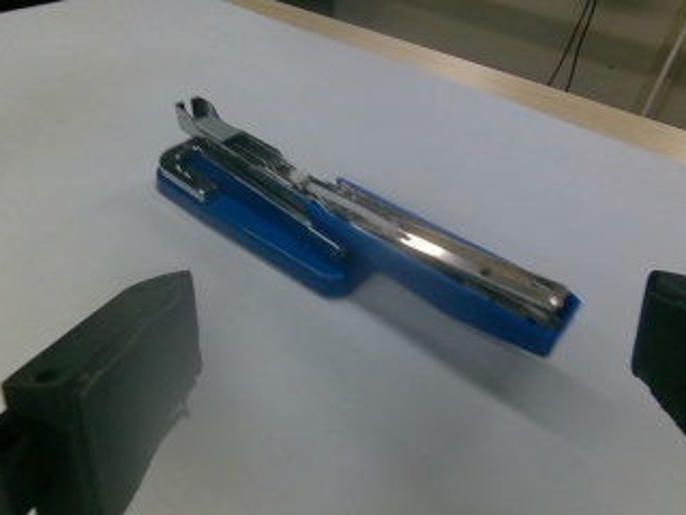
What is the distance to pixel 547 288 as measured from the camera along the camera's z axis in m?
0.150

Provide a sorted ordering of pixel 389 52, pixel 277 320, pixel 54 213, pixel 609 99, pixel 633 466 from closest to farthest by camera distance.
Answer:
1. pixel 633 466
2. pixel 277 320
3. pixel 54 213
4. pixel 389 52
5. pixel 609 99

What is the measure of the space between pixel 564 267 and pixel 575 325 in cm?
3.5

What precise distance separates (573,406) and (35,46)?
47.0 centimetres

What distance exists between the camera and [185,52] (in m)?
0.392

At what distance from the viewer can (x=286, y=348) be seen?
182mm

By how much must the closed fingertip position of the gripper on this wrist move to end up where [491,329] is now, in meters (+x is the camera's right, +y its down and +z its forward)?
(0.036, 0.019, 0.048)

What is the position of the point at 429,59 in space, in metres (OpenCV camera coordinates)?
(0.086, -0.196, 0.454)

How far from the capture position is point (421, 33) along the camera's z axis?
57.41 inches

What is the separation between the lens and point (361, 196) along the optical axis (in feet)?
0.654

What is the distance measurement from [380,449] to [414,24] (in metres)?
1.545

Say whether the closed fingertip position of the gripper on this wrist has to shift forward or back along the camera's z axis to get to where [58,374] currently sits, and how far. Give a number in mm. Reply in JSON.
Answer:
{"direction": "back", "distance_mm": 52}

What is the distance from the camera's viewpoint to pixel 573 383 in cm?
17.0

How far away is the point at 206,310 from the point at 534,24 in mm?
1373

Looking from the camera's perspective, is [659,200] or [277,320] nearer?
[277,320]

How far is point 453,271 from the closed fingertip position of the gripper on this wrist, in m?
0.058

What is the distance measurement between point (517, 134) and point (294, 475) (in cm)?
25.5

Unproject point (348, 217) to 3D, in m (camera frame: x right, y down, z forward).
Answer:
(0.002, -0.016, 0.190)

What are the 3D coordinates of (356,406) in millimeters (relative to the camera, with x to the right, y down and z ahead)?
(5, 52, 164)

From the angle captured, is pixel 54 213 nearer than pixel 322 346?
No

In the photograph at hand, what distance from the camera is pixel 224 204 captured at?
0.229 metres

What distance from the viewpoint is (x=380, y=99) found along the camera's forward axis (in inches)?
13.28

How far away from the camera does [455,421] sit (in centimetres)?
16.0

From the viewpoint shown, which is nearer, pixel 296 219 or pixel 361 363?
pixel 361 363

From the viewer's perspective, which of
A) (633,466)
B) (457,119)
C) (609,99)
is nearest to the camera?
(633,466)

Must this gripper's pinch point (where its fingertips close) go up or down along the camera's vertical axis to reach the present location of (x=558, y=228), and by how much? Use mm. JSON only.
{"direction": "up", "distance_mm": 21}

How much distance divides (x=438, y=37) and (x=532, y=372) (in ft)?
4.836
